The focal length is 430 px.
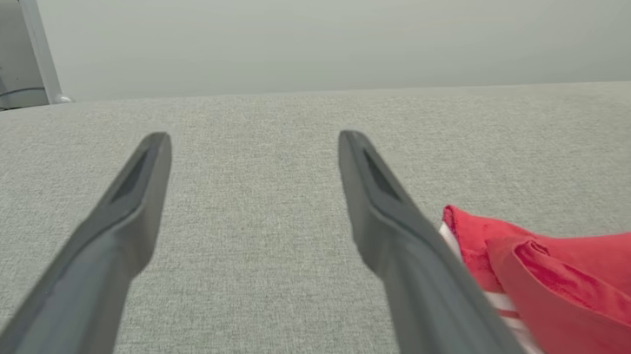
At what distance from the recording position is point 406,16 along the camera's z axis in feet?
2.142

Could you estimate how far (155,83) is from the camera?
0.684 meters

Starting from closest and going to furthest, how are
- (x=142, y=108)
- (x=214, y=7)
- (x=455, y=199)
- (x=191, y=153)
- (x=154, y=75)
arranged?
(x=455, y=199) < (x=191, y=153) < (x=142, y=108) < (x=214, y=7) < (x=154, y=75)

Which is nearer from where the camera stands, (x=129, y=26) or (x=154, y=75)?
(x=129, y=26)

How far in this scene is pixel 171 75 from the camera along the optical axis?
0.676 metres

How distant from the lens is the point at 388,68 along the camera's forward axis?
70.6 cm

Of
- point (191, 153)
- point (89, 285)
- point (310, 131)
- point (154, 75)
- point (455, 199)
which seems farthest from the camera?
point (154, 75)

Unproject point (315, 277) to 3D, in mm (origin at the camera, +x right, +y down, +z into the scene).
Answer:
(-1, 59, 266)

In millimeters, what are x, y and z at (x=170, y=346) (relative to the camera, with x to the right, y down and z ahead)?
(-76, 90, 226)

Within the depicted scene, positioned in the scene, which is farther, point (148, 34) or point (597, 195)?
point (148, 34)

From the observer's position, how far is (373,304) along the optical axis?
0.256 metres

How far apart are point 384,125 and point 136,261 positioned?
13.76 inches

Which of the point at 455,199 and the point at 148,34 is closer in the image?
the point at 455,199

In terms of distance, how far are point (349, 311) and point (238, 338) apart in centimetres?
6.3

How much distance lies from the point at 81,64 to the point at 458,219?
0.645 meters

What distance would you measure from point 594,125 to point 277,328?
1.177 ft

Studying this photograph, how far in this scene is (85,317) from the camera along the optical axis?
0.201 ft

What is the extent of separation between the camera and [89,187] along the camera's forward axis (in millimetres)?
314

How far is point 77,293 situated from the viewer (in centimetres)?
6.2

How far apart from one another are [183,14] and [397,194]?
620mm

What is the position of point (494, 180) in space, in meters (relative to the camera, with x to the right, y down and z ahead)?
(0.132, 0.000, 0.348)

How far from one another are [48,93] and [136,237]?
765mm

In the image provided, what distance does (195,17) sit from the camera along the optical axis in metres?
0.617
